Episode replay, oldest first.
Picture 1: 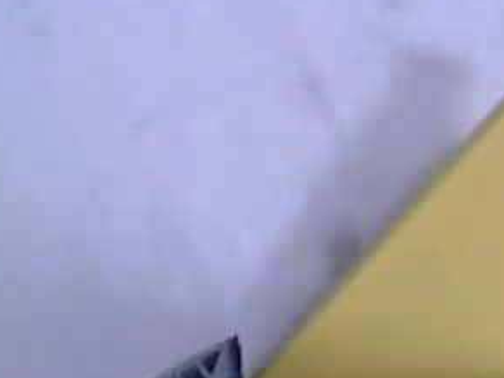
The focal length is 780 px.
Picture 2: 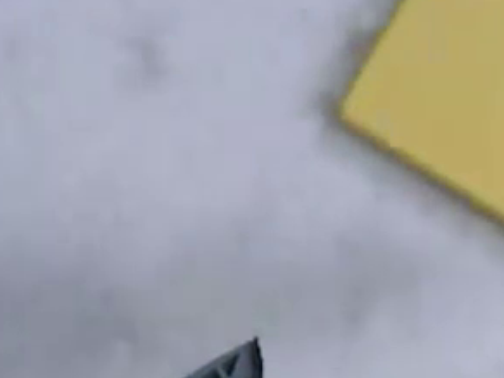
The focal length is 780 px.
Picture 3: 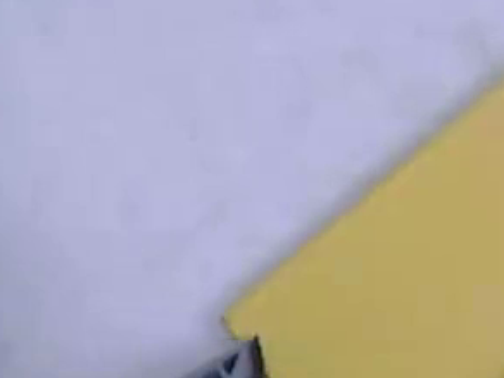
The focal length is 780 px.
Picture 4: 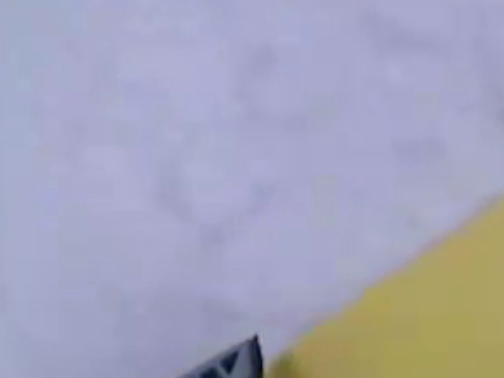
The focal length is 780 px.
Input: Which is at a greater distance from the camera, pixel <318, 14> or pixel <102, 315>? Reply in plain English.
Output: Pixel <102, 315> is the farther one.
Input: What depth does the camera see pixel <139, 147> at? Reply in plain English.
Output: Close to 135 mm.
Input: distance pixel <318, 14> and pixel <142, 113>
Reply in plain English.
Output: Roughly 35 mm in a straight line.
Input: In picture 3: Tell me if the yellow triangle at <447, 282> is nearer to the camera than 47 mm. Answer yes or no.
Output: no
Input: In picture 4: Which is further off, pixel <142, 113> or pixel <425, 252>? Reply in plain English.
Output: The more distant is pixel <142, 113>.
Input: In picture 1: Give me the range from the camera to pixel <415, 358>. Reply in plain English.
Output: Pixel <415, 358> sits about 113 mm away.
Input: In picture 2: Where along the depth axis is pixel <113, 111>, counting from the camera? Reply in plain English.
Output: Pixel <113, 111> sits about 173 mm away.
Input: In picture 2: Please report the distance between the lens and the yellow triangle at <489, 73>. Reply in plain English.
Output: I'd estimate 168 mm.
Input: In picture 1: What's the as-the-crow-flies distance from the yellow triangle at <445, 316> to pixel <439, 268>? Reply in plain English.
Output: Somewhere around 7 mm.
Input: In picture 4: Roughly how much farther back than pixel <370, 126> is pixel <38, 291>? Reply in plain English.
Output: Around 31 mm deeper.
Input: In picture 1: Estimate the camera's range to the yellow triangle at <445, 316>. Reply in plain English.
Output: It's about 111 mm away.
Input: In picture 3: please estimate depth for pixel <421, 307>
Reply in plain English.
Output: Pixel <421, 307> sits about 117 mm away.
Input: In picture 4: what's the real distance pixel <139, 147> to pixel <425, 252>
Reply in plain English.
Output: The distance is about 53 mm.
